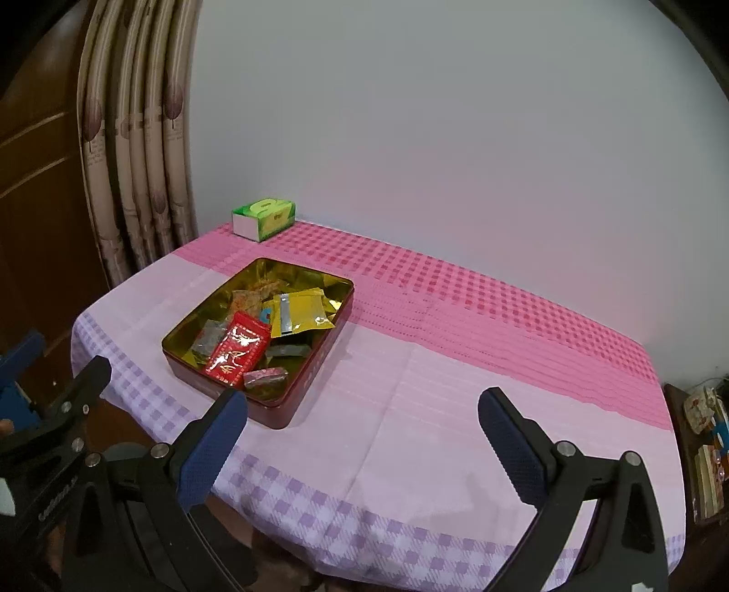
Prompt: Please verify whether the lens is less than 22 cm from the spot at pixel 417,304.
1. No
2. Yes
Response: 1. No

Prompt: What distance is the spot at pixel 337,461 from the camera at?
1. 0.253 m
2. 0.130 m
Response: 1. 0.253 m

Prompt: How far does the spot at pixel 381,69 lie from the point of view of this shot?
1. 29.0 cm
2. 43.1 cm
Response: 2. 43.1 cm

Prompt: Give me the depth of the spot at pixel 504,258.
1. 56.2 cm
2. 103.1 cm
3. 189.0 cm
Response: 1. 56.2 cm

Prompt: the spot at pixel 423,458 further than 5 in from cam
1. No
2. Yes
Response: 2. Yes

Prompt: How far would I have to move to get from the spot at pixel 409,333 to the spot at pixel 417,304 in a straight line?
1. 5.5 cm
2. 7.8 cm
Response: 2. 7.8 cm

